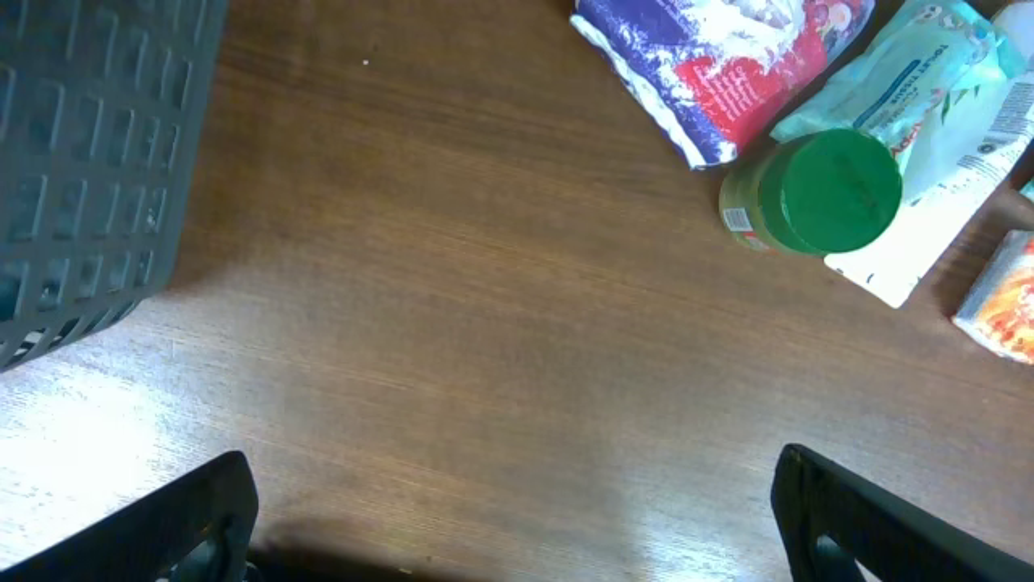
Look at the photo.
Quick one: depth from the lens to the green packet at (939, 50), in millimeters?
305
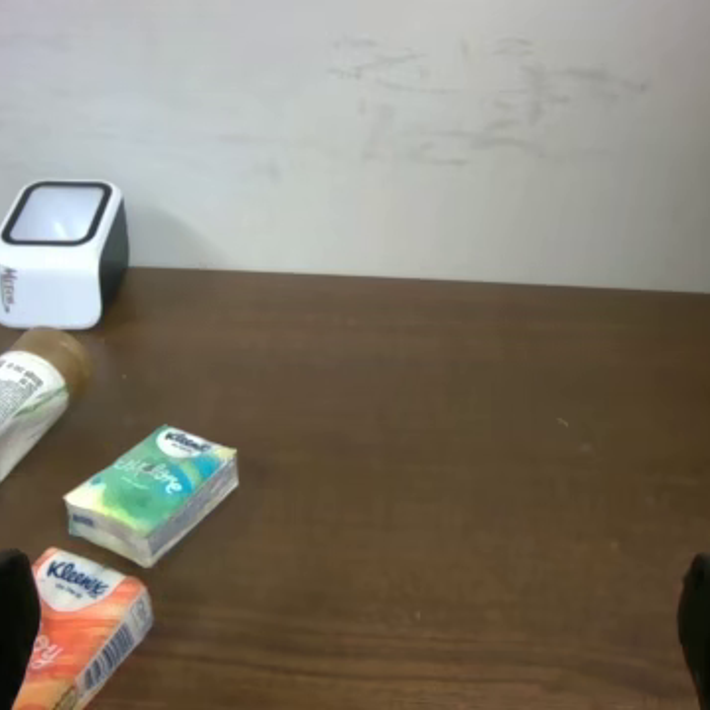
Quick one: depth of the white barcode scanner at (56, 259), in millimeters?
489
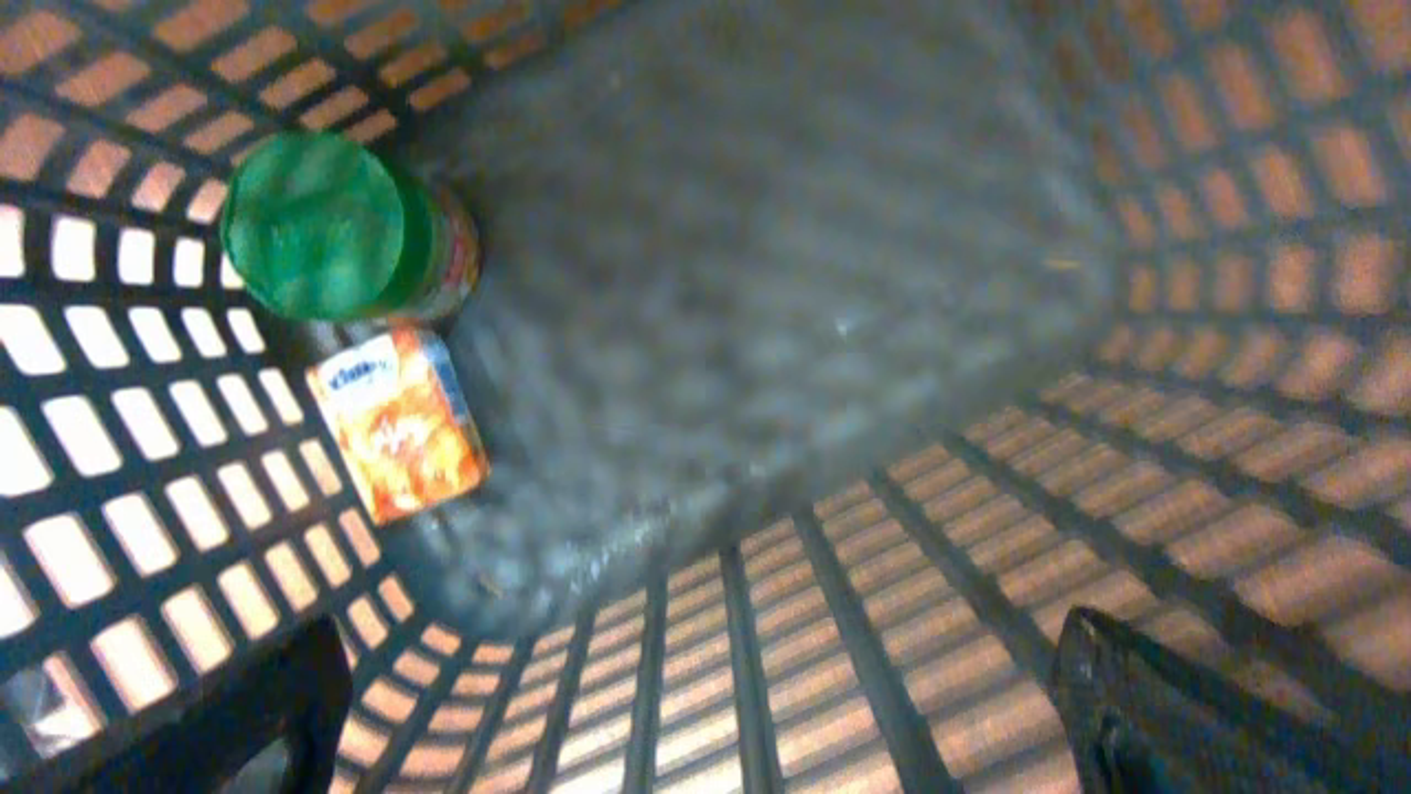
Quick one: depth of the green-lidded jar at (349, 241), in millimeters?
245
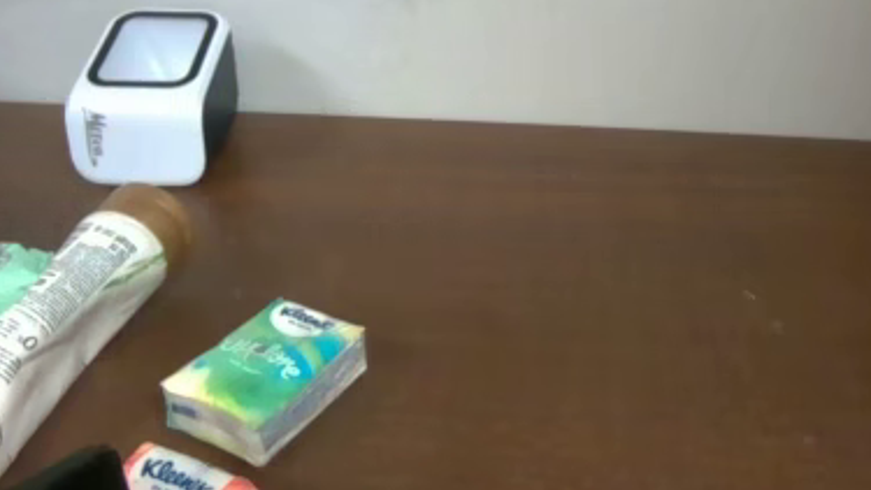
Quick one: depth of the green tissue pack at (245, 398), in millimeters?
304
